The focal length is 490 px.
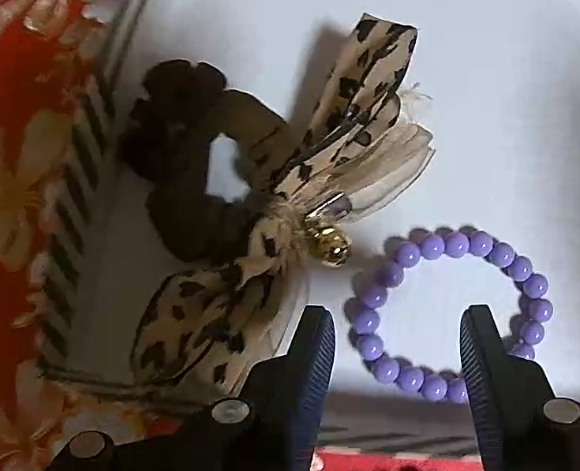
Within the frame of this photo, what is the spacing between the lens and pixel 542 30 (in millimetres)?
181

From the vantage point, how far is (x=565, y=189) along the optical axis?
0.17 metres

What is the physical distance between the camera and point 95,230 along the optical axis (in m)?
0.17

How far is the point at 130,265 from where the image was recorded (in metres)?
0.17

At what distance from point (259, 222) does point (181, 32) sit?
0.10 m

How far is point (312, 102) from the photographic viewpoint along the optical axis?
0.18 m

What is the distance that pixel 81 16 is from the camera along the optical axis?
0.20m

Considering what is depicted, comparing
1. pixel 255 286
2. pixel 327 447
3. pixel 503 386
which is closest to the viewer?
pixel 503 386

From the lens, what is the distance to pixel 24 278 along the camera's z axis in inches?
7.09

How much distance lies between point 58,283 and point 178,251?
4.4 cm

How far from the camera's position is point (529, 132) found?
0.17m

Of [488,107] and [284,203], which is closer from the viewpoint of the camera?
[284,203]

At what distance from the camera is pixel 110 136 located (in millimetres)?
168

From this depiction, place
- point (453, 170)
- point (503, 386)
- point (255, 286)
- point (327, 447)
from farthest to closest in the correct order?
point (453, 170) → point (255, 286) → point (327, 447) → point (503, 386)

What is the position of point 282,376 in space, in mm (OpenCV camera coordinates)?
(-2, 29, 96)

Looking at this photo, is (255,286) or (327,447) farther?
(255,286)

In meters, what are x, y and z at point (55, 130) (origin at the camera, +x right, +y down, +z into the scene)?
(-0.103, -0.041, 0.188)

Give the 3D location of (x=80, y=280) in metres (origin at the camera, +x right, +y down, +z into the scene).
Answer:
(-0.076, 0.017, 0.162)

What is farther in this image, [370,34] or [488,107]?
[488,107]

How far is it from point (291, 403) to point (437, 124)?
130 mm

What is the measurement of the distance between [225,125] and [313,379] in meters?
0.09

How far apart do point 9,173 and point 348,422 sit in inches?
6.71

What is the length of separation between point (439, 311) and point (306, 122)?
86mm
